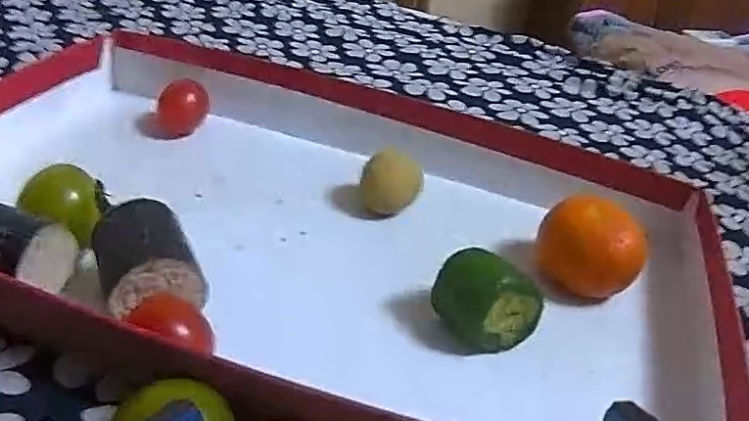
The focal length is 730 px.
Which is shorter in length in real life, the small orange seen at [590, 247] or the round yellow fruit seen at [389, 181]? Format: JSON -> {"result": "round yellow fruit"}
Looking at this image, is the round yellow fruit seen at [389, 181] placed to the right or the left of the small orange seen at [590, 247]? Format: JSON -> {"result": "left"}
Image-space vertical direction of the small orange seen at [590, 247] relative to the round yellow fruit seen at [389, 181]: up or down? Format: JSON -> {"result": "down"}
